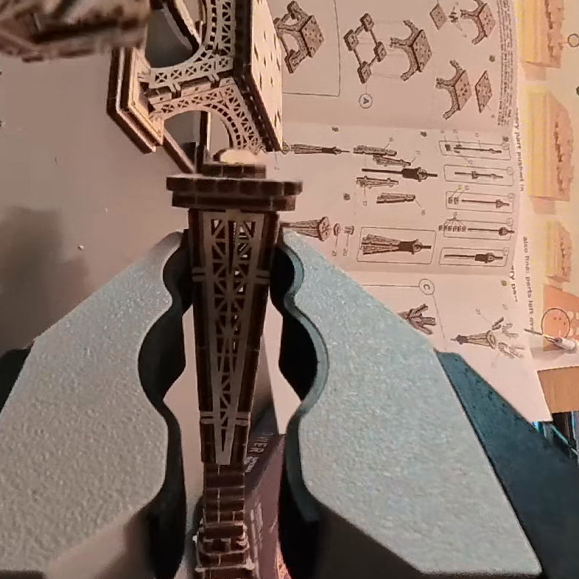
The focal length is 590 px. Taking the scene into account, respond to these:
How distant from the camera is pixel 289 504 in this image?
0.245 feet

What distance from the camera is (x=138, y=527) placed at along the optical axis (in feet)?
0.223

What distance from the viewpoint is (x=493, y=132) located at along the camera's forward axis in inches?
14.51

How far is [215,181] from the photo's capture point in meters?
0.117

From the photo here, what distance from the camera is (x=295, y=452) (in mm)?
77

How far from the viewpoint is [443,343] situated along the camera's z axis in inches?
13.23

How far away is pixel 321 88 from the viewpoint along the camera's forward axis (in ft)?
1.091
